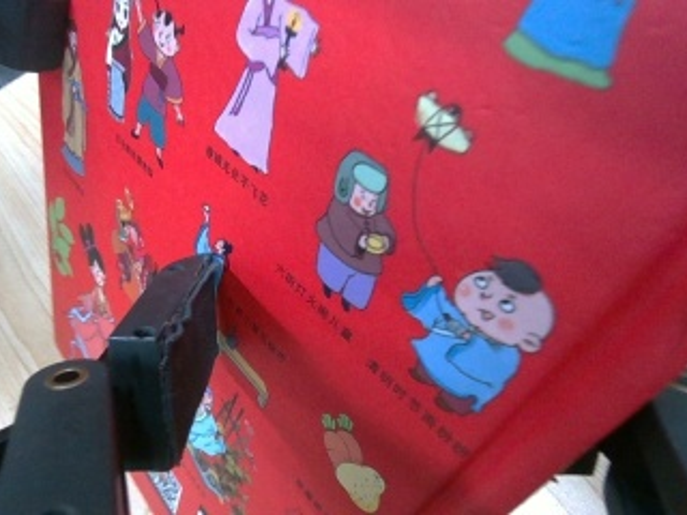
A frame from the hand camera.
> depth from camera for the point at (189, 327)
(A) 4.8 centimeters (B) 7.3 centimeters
B
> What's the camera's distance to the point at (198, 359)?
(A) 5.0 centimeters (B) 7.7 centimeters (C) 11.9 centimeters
B
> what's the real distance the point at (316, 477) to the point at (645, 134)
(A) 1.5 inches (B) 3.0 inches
B
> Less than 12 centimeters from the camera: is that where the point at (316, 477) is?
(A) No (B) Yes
B
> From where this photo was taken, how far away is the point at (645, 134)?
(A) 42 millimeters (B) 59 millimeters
A
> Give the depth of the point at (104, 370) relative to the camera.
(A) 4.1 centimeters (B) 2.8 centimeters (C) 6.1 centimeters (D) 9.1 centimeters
C
